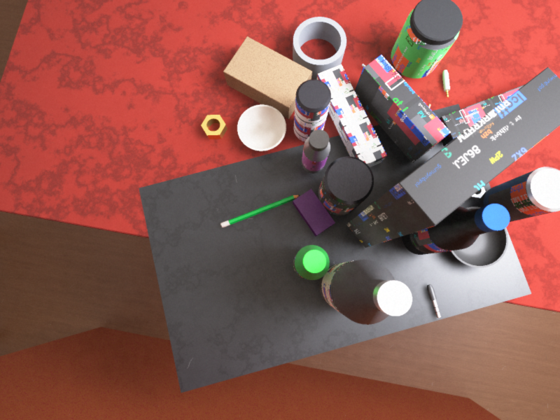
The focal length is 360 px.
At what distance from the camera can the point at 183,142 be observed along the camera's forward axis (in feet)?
2.169

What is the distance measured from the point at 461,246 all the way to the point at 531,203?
140 millimetres

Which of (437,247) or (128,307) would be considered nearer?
(437,247)

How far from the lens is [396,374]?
1.233 meters

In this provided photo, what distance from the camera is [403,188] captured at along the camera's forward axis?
340 millimetres

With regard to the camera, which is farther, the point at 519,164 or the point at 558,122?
the point at 519,164

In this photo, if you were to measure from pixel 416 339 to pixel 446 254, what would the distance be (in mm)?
760

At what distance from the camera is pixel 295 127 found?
0.621 m

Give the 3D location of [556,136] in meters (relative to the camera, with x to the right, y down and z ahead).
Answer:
(0.503, -0.134, 0.653)

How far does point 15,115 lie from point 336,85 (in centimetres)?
60.0

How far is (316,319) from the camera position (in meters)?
0.603

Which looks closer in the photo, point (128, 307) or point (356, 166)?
point (356, 166)

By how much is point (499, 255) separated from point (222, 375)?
498 mm

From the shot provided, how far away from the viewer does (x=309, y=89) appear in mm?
530

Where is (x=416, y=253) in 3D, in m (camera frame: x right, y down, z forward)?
(0.232, 0.075, 0.613)

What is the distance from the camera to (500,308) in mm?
1267

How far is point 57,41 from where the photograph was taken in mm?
701
